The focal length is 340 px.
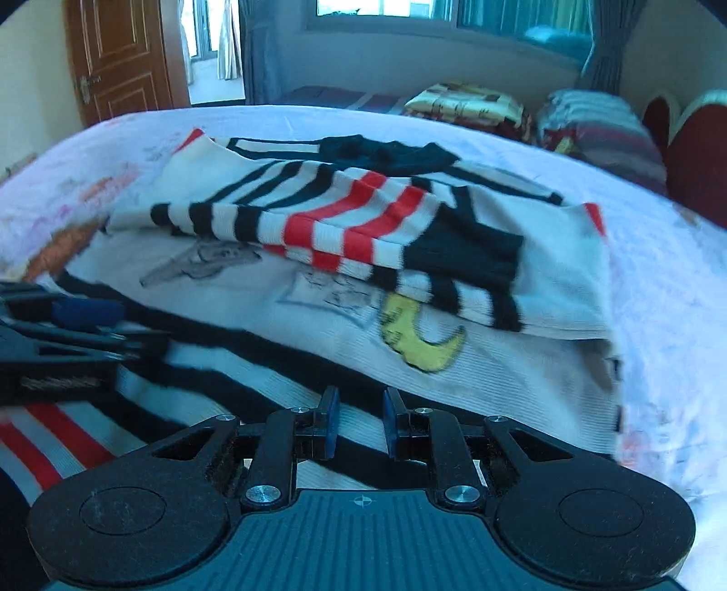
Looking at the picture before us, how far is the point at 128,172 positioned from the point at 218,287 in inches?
13.49

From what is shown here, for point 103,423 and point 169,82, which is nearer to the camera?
point 103,423

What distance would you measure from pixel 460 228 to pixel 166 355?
0.217 metres

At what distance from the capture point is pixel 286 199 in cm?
25.5

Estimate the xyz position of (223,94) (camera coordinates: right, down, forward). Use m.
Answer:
(-1.593, -2.500, 3.025)

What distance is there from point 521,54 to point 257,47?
1.443 m

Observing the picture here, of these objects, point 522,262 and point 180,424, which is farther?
point 522,262

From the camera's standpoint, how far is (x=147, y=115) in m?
0.579

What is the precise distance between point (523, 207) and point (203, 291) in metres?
0.266

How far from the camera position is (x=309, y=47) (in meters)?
1.486

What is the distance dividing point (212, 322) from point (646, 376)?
0.286 m

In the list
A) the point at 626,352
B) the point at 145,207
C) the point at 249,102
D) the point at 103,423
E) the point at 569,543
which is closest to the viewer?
the point at 569,543

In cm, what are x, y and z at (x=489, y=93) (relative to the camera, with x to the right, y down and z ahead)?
(56.8, -99.9, 121.8)

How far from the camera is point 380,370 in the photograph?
0.170 m

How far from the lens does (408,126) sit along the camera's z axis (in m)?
0.433

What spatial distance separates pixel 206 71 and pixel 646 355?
446.6 centimetres

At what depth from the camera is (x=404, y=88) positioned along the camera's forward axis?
5.049ft

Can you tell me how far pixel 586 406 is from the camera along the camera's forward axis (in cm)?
15.1

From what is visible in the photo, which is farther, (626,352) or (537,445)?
(626,352)

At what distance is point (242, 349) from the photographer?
0.174 m

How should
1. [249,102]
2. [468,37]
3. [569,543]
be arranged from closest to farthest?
[569,543]
[468,37]
[249,102]

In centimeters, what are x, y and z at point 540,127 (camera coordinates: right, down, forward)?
(76.9, -81.0, 115.8)

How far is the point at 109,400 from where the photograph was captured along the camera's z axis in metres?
0.146
